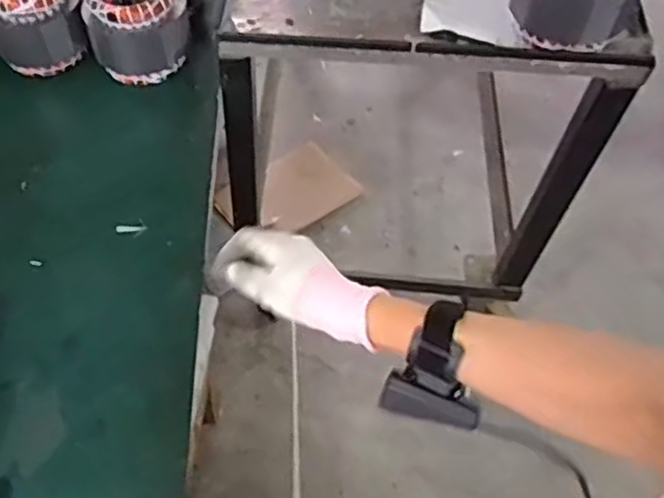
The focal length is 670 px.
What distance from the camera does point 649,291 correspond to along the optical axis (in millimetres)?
1767

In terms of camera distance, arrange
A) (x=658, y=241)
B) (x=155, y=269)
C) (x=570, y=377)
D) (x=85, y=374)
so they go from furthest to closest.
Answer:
(x=658, y=241) > (x=155, y=269) > (x=85, y=374) > (x=570, y=377)

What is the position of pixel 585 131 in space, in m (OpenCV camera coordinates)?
(0.374, -0.179, 1.096)

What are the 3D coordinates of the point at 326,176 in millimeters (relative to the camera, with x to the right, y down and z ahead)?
(-24, -191, 1775)

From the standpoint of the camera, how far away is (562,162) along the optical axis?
3.809ft

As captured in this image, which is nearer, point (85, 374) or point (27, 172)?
point (85, 374)

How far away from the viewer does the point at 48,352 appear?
2.427 ft

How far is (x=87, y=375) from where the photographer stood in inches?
28.82

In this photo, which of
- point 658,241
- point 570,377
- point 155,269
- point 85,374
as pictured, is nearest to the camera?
point 570,377

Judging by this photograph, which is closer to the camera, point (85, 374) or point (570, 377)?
point (570, 377)

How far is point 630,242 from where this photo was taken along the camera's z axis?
1775 mm

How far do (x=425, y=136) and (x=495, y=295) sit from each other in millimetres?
651

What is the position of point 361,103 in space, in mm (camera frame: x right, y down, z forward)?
(73, -427, 2008)

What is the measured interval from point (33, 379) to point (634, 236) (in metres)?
1.50

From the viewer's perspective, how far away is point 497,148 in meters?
1.67

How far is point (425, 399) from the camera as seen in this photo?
513 millimetres

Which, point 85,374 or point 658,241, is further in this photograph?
point 658,241

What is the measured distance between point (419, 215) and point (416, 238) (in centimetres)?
9.1

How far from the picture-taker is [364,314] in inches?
20.01

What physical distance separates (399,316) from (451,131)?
4.962ft

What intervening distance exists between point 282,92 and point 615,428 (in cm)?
157.3

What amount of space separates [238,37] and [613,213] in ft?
3.88

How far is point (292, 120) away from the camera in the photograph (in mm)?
1903
